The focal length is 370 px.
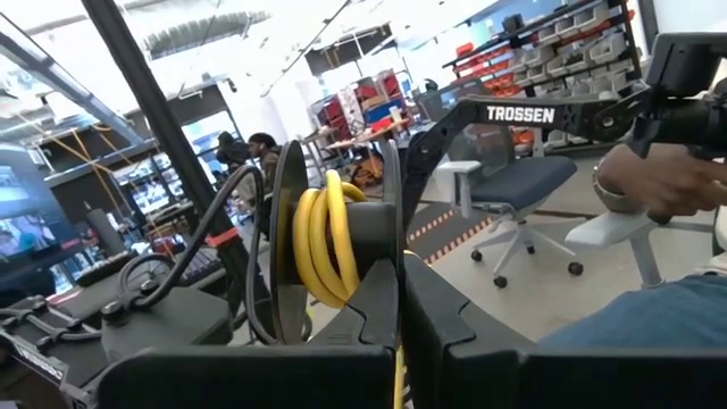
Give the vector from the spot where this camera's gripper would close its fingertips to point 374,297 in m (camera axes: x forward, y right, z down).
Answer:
(-0.034, -0.009, -0.001)

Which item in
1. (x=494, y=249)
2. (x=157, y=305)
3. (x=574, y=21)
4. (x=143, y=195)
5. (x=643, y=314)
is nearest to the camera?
(x=157, y=305)

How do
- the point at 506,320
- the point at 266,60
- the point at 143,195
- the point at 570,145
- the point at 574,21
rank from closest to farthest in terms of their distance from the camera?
the point at 506,320 → the point at 574,21 → the point at 570,145 → the point at 143,195 → the point at 266,60

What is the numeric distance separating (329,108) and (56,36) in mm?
3111

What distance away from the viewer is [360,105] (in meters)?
5.20

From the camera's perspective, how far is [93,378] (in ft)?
0.90

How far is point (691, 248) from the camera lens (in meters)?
1.66

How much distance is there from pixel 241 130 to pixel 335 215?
5448 mm

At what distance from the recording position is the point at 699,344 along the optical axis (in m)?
0.57

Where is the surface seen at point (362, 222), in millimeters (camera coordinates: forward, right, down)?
(115, -1, 4)

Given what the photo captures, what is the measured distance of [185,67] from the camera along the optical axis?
4.77m

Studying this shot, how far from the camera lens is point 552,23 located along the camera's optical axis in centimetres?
286.4

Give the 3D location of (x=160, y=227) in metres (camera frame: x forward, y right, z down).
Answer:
(3.413, -1.921, 0.186)

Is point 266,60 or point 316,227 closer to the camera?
point 316,227

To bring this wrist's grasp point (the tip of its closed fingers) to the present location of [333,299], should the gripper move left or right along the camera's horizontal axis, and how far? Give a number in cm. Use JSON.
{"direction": "left", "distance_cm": 2.1}

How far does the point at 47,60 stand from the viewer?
2.66 metres

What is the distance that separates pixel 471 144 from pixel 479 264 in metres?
0.73

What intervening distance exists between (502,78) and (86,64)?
3.99 metres

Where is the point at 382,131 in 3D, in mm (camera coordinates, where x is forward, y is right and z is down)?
(4836, 205, -1005)

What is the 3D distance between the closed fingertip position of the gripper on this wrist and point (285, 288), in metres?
0.04

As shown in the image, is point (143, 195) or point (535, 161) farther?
point (143, 195)

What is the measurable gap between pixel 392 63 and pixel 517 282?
4.12 metres

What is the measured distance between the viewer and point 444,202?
344.9cm

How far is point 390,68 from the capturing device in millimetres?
5188

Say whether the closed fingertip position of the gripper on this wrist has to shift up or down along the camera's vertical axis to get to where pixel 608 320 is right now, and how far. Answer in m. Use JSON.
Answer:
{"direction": "down", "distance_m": 0.184}

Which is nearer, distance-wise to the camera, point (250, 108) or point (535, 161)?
point (535, 161)

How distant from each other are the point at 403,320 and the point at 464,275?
7.335ft
